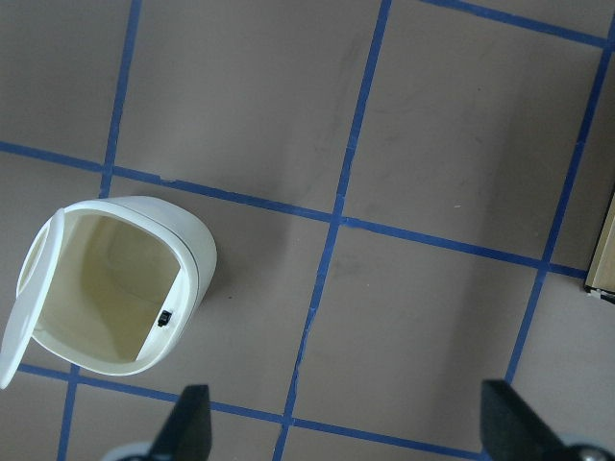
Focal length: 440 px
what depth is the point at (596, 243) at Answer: 19 in
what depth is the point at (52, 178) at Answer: 18 in
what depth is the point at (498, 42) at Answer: 18 in
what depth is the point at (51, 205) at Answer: 18 in
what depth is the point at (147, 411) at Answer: 20 in
